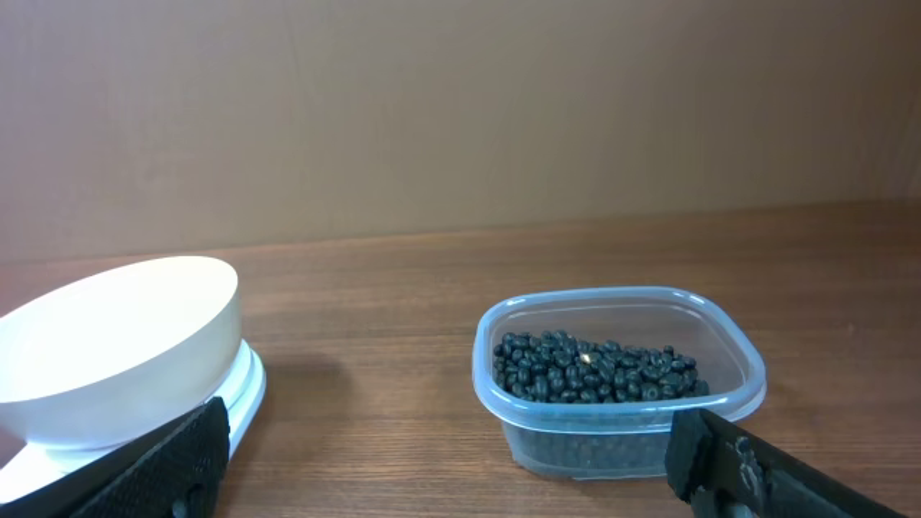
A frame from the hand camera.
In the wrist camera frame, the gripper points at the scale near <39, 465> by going down.
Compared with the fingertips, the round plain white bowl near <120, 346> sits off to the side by 26.9 cm left.
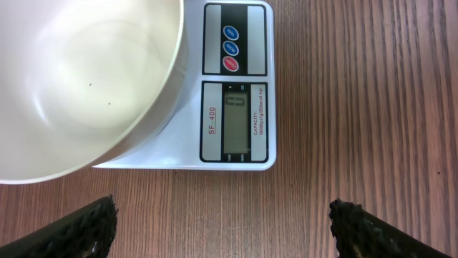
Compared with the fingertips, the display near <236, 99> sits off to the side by 0.6 cm right.
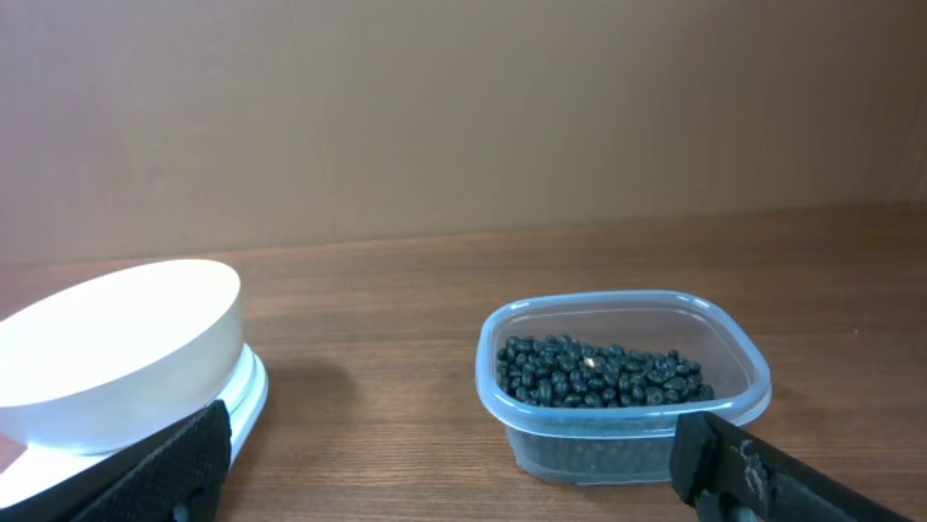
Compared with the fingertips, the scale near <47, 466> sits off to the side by 27.6 cm left.
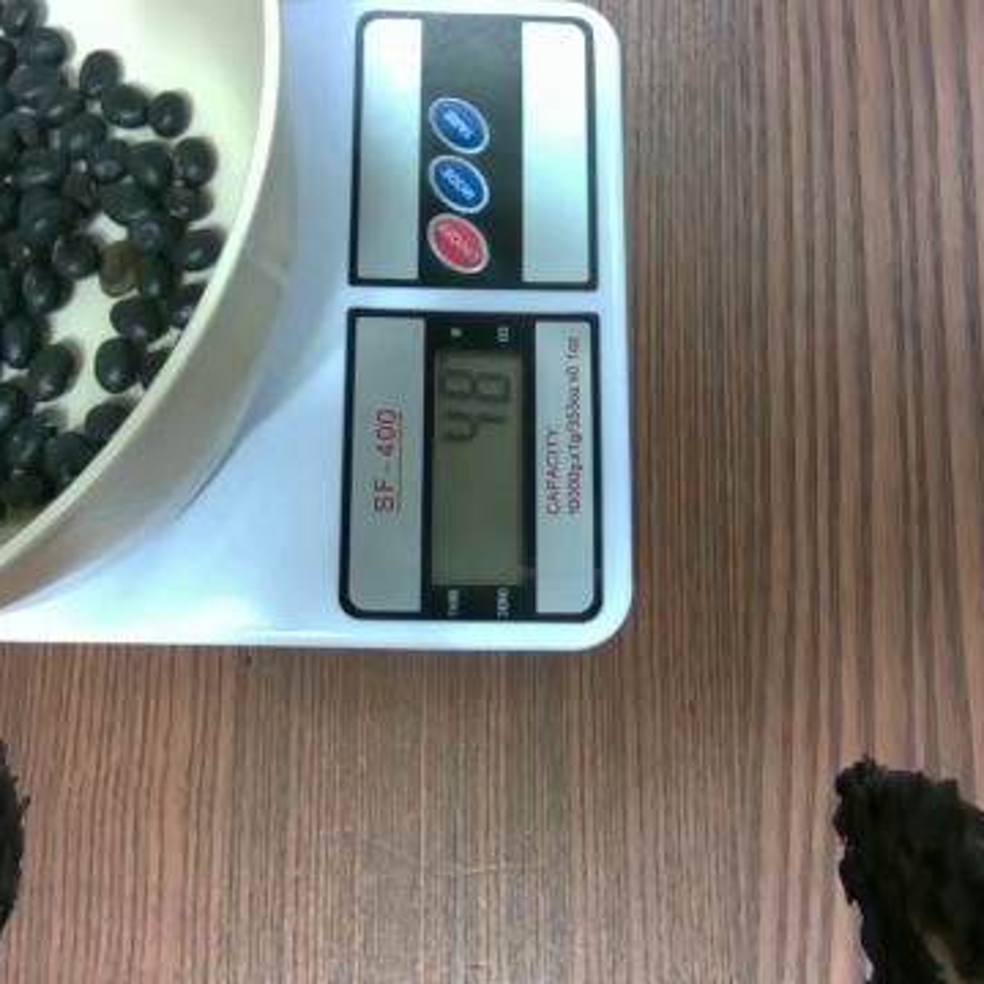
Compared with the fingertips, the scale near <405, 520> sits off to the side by 1.0 cm left.
